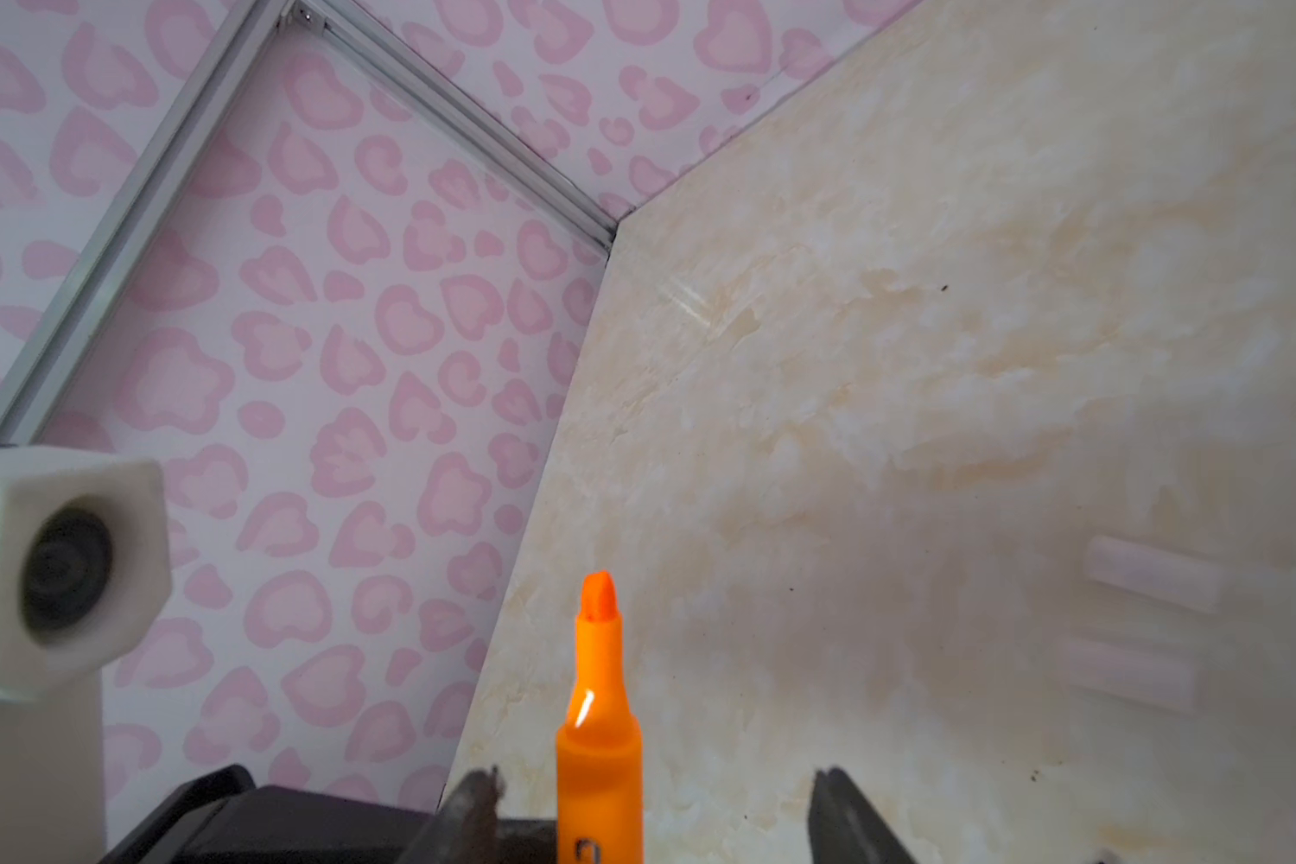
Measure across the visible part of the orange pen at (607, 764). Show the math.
Real span ≈ 1.4 cm
Edge pixels: (557, 765), (641, 764)
Span in the image = √((641 − 557)² + (765 − 764)²) = 84 px
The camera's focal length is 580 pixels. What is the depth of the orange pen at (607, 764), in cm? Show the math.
Depth = focal length × real span ÷ span in the image = 580 × 1.4 ÷ 84 = 9.7 cm
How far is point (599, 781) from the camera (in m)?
0.09
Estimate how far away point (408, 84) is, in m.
0.62
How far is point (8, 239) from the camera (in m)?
0.45
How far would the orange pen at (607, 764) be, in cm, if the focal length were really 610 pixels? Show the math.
Depth = focal length × real span ÷ span in the image = 610 × 1.4 ÷ 84 = 10.2 cm
